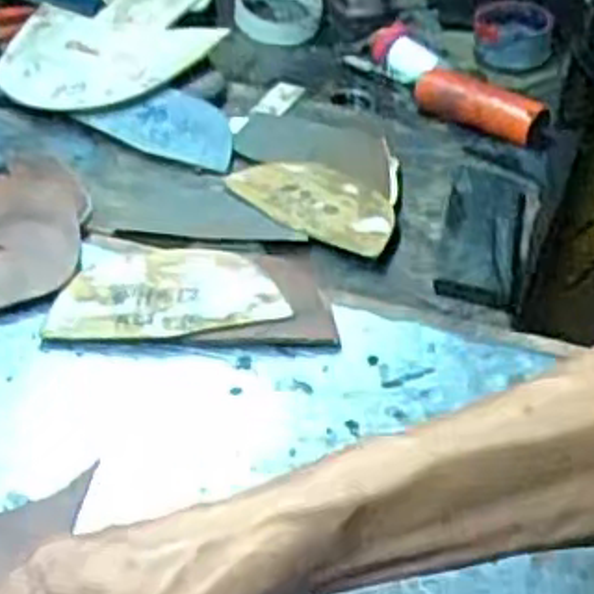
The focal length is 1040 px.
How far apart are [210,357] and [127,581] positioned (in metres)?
0.271

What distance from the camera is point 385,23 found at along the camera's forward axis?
3.431 ft

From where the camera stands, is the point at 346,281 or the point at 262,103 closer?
the point at 346,281

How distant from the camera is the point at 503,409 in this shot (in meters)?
0.371

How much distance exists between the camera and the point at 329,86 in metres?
0.955

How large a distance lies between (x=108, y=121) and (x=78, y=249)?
0.181 meters

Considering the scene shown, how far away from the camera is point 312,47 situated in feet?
3.302

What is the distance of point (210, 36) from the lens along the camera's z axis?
0.885m

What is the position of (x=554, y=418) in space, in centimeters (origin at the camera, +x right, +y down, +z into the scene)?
(8.9, 4.2, 36.3)

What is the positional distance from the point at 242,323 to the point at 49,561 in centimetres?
27.4

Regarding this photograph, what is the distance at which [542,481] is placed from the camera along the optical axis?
36.5 cm

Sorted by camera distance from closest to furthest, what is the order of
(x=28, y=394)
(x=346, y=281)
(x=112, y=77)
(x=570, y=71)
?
(x=28, y=394) < (x=346, y=281) < (x=112, y=77) < (x=570, y=71)

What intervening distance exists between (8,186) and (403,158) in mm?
307

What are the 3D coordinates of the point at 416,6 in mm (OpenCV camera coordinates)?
(125, -303, 1074)

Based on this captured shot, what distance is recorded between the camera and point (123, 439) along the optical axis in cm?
56.9

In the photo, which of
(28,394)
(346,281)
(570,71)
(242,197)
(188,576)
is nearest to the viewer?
(188,576)

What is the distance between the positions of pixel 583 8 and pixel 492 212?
0.368 metres

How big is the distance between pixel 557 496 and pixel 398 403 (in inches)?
9.01

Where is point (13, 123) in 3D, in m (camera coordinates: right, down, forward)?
(-0.225, -0.138, 0.823)

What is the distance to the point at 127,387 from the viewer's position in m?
0.600

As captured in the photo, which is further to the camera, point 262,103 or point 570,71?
point 570,71

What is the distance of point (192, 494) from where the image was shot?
545 millimetres

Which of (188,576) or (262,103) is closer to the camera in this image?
(188,576)
